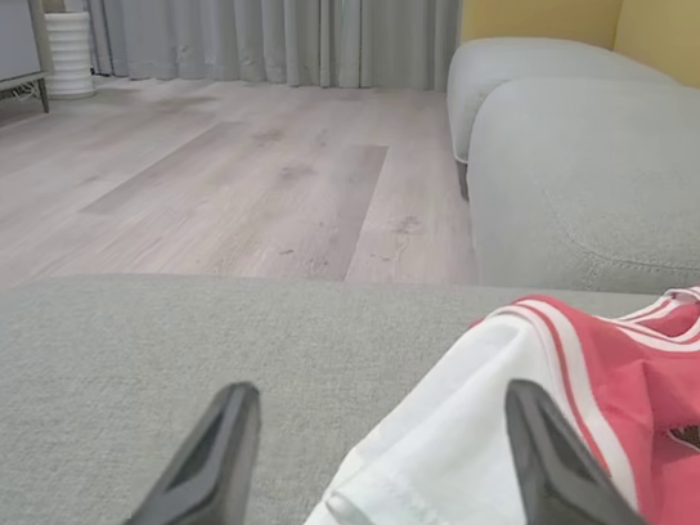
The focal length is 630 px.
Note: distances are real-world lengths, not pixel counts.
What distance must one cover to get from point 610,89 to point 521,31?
1531mm

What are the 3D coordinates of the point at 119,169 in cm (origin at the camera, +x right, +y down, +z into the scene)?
(-70.1, -27.8, 200.1)

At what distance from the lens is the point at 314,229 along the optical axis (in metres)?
1.555

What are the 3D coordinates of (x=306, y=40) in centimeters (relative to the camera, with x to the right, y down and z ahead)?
(-22.7, -117.8, 358.3)

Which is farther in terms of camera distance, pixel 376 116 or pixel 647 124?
pixel 376 116

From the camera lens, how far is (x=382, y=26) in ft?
11.558

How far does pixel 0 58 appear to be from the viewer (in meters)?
2.454

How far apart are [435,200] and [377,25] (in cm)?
204.8

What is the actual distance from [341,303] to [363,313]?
0.023 metres

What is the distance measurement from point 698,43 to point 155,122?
6.385ft

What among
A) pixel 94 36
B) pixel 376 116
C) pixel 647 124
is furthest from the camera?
pixel 94 36

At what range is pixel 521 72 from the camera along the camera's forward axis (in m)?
1.620

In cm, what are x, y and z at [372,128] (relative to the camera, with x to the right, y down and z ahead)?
(9.2, -53.2, 262.8)

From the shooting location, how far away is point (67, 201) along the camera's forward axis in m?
1.712

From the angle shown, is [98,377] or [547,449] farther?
[98,377]

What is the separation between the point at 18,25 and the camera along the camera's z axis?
254.5cm

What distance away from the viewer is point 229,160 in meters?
2.122

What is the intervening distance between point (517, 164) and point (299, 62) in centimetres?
290.5

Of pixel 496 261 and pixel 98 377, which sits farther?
pixel 496 261

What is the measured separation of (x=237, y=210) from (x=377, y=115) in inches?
53.60

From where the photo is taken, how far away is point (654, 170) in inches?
28.31

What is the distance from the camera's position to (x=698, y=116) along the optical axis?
103.2cm

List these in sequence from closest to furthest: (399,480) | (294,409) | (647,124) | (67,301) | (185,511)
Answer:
1. (185,511)
2. (399,480)
3. (294,409)
4. (67,301)
5. (647,124)
